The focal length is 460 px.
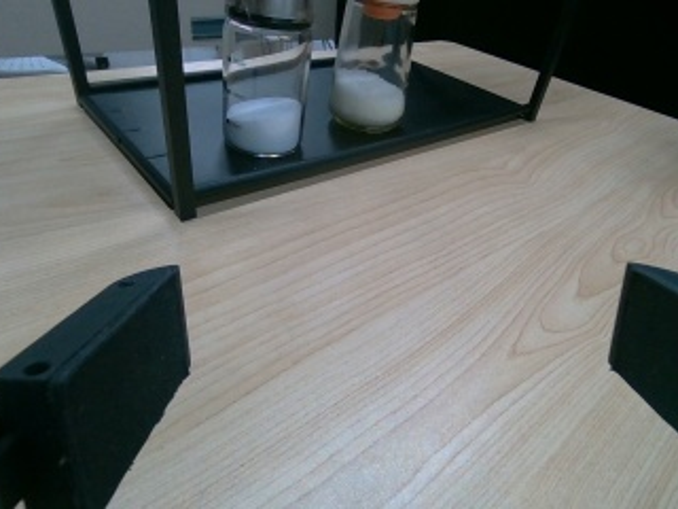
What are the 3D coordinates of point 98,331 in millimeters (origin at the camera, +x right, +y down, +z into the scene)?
(-36, 12, 69)

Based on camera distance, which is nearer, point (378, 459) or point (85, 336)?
point (85, 336)

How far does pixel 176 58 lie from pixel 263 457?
0.203 m

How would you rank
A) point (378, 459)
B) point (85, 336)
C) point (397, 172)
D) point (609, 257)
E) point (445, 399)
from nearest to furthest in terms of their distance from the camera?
point (85, 336), point (378, 459), point (445, 399), point (609, 257), point (397, 172)

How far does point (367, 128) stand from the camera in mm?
424

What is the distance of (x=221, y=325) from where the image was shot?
0.767 feet

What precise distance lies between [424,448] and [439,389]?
33mm

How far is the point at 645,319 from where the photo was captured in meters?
0.085

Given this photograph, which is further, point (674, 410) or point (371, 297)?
point (371, 297)

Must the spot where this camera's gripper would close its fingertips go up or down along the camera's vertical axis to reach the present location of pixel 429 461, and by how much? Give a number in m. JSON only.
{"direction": "down", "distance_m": 0.077}

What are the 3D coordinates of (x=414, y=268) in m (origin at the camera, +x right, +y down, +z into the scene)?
(0.048, 0.009, 0.290)

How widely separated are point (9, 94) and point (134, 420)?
487 millimetres

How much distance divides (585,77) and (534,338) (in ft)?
2.751

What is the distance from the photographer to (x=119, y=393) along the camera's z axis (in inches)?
2.83

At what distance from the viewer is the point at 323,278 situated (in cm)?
27.2

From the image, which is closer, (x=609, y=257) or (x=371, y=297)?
(x=371, y=297)

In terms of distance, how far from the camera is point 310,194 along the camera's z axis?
34.9 cm

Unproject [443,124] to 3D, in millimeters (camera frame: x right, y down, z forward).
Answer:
(107, -133, 466)

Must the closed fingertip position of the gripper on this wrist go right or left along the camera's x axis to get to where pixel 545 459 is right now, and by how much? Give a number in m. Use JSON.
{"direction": "right", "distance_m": 0.075}

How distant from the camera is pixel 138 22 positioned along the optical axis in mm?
1338

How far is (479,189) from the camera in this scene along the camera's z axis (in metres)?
0.386

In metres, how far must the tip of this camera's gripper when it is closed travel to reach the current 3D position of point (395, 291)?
0.158

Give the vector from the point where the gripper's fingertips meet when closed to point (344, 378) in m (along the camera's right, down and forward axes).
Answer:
(-0.010, 0.050, 0.102)

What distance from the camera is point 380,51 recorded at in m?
0.386

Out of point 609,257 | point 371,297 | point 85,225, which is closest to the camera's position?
point 371,297

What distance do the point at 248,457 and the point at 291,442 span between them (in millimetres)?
18
